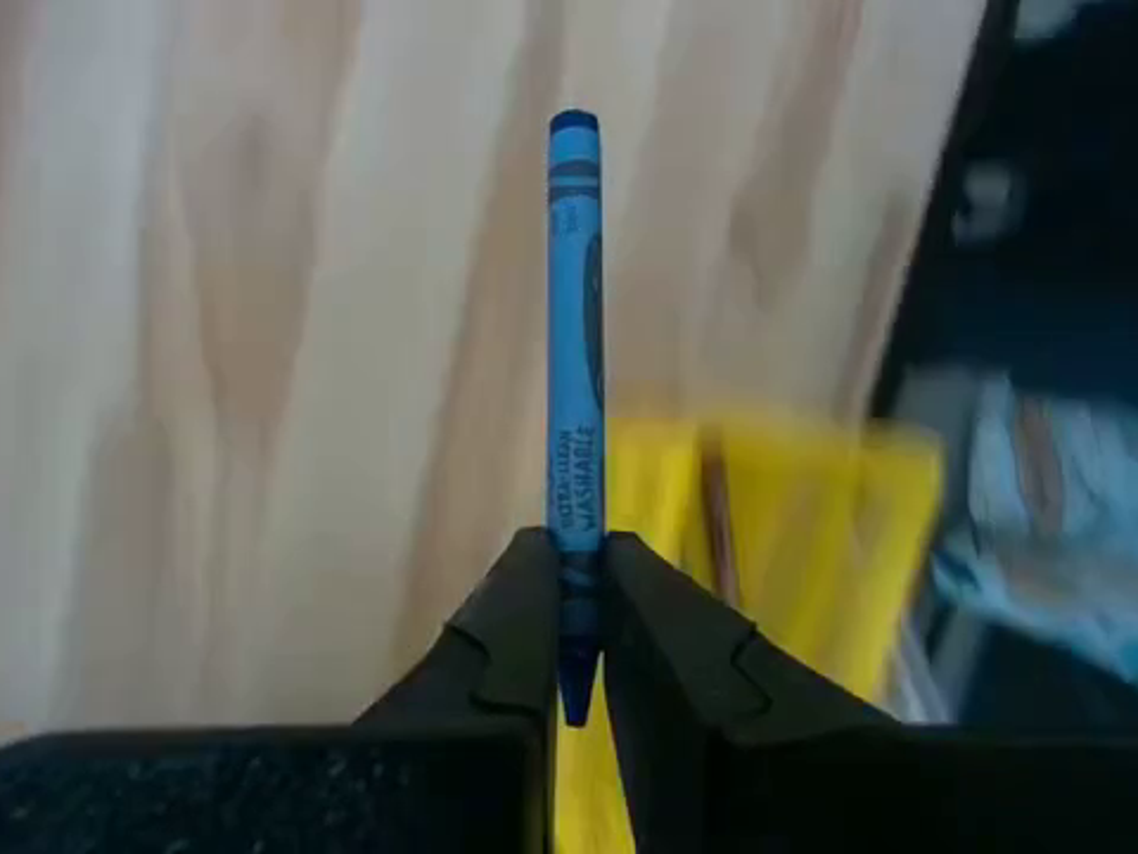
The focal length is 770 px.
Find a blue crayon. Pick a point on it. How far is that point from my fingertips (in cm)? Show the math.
Where the fingertips would meet: pixel (580, 569), depth ≈ 11.0 cm
Blue crayon: pixel (572, 380), depth ≈ 9.8 cm
Forward = object depth - fingertip depth = 9.8 - 11.0 = -1.2 cm
Right of the fingertips ≈ -0.2 cm
Down from the fingertips ≈ -2.6 cm
Straight-line distance = √(forward² + right² + down²) = √((-1.2)² + (-0.2)² + (-2.6)²) = 2.9 cm
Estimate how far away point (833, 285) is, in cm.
28.8
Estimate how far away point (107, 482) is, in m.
0.188
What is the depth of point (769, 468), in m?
0.287
